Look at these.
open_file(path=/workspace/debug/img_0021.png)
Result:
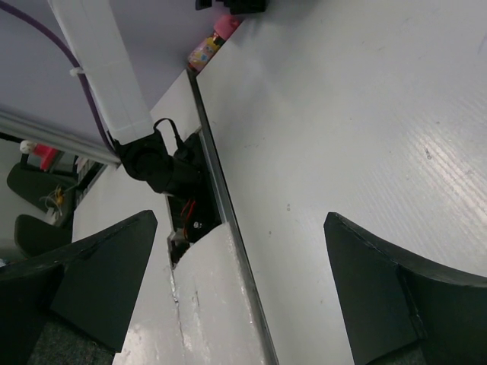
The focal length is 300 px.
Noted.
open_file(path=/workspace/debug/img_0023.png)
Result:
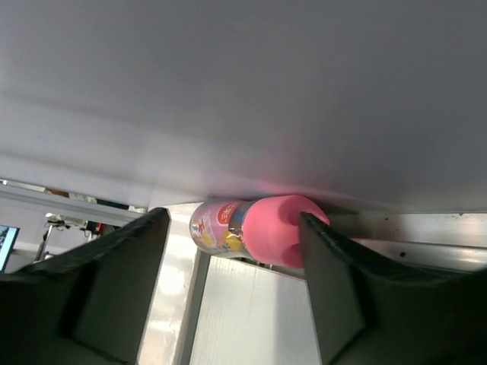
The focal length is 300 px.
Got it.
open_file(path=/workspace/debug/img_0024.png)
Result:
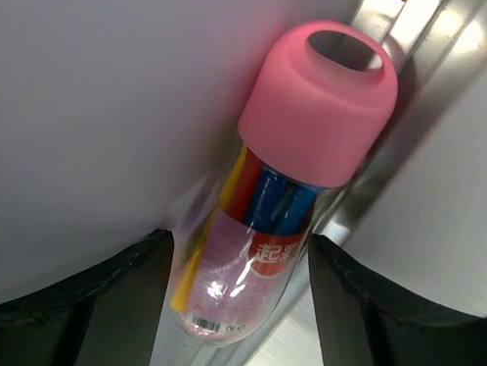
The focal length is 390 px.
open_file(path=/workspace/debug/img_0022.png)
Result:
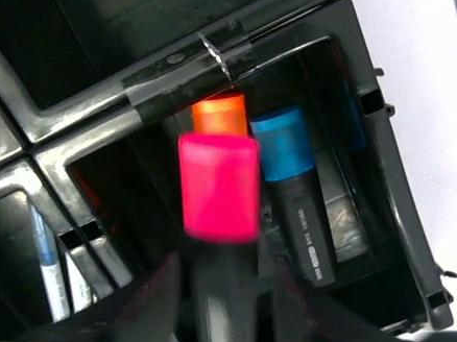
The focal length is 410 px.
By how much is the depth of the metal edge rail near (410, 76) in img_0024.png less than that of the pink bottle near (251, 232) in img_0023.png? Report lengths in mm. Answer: 60 mm
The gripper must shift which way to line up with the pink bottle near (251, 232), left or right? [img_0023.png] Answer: right
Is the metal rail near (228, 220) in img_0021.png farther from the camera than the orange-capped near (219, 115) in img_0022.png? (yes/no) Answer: yes
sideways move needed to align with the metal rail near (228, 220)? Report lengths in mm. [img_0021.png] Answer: left: 26 mm
